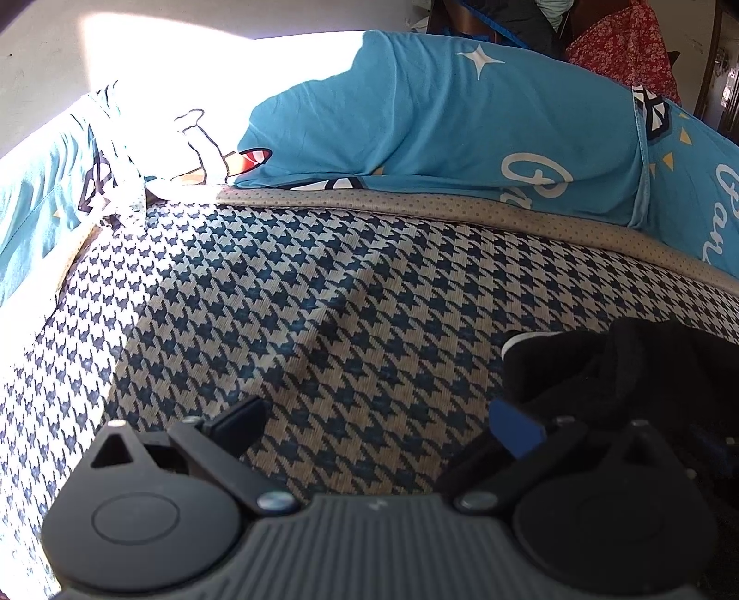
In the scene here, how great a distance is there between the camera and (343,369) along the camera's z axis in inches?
8.81

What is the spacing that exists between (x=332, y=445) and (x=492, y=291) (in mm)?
167

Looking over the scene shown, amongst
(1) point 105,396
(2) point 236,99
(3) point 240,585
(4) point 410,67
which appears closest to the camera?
(3) point 240,585

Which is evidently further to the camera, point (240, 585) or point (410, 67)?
point (410, 67)

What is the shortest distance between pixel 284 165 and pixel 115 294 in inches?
8.68

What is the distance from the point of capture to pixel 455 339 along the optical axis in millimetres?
238

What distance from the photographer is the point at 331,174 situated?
13.22 inches

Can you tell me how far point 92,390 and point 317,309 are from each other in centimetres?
19.7

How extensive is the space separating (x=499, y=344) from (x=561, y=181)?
0.20 metres

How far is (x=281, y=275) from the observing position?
0.882 ft

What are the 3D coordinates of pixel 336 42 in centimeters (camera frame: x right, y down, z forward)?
(-4.3, -27.9, 26.3)

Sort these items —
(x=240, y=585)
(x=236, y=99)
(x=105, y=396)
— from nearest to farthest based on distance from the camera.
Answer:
(x=240, y=585), (x=105, y=396), (x=236, y=99)

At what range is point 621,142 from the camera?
0.25 metres

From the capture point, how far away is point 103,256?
0.28m

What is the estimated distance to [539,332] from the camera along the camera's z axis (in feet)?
0.71

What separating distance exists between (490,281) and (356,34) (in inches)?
11.13

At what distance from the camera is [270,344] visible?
0.766 ft

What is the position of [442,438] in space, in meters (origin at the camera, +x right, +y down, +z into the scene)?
(0.039, 0.072, 0.197)

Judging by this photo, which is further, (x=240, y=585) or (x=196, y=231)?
(x=196, y=231)

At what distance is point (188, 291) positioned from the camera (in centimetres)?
25.6

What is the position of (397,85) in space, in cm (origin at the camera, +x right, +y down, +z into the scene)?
(1.9, -22.4, 27.5)

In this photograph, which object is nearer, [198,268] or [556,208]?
[198,268]

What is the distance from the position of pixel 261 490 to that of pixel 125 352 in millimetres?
237
